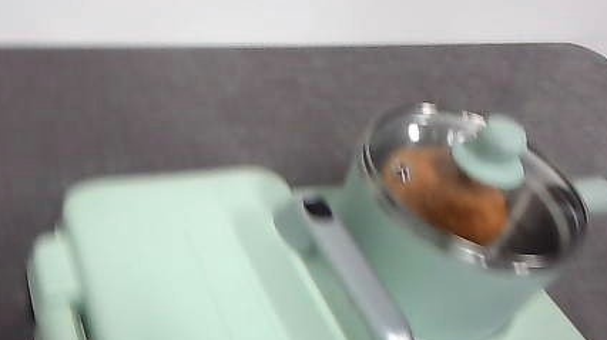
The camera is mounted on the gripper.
Actual length of the lid seen at (460, 175), please. No need to be exact. Say it as you would aloud.
One hundred fifty-four millimetres.
Give me the range from the camera to the lid seen at (460, 175). No need to be exact. Say it as you would aloud.
Four hundred twenty-three millimetres.
